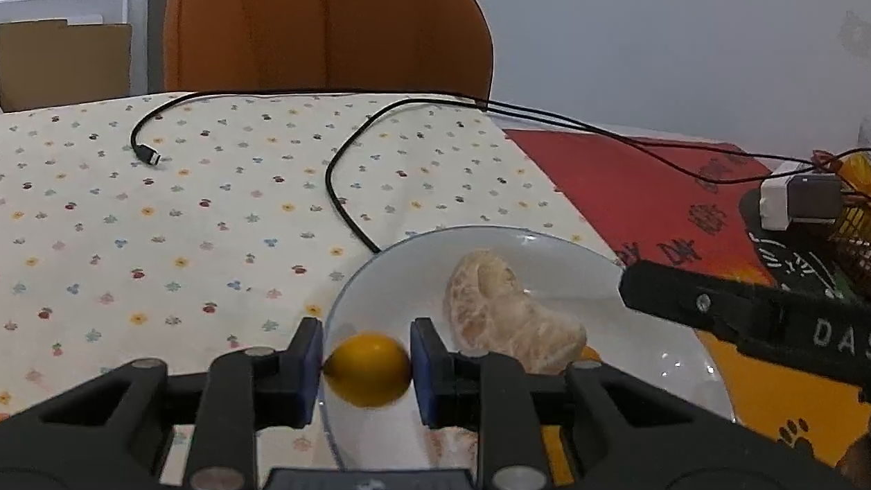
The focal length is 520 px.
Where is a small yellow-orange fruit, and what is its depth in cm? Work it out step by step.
Location: (367, 372)
Edge pixels: (335, 394), (403, 348)
Size in the image = sqrt((403 - 335)^2 + (394 - 348)^2) = 82 px
Real size: about 2.2 cm
Distance from the camera = focal length * real size / size in the image = 520 * 2.2 / 82 = 14.0 cm
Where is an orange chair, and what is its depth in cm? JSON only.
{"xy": [320, 8], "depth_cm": 59.6}
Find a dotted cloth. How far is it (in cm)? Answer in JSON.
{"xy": [63, 245], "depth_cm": 25.9}
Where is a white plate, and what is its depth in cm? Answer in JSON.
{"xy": [652, 355], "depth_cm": 24.2}
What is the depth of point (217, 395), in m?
0.082
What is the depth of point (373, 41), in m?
0.644
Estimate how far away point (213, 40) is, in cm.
45.3
